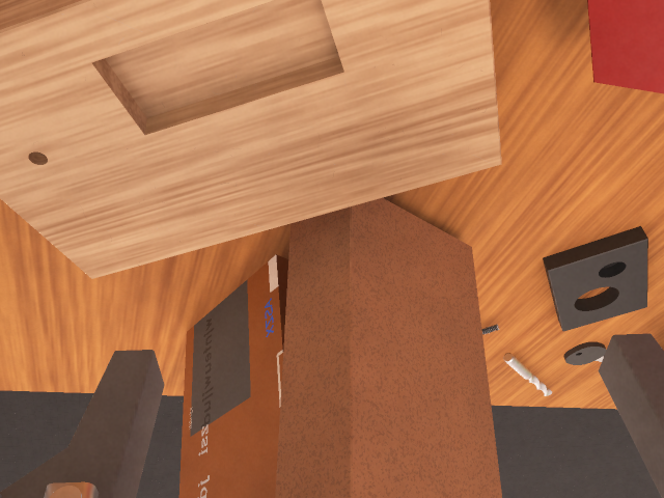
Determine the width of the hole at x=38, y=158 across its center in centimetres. Approximately 0.5 cm.
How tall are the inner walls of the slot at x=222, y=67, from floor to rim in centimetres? Approximately 0.7 cm.
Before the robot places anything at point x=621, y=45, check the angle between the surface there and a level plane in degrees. Approximately 46 deg.
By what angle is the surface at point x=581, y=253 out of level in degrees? Approximately 89 deg.
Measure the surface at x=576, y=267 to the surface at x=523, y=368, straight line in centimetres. Approximately 11.8 cm.
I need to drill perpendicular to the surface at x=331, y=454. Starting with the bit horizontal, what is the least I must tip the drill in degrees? Approximately 0 deg.
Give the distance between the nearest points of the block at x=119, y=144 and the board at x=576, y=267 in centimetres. Approximately 11.4 cm.
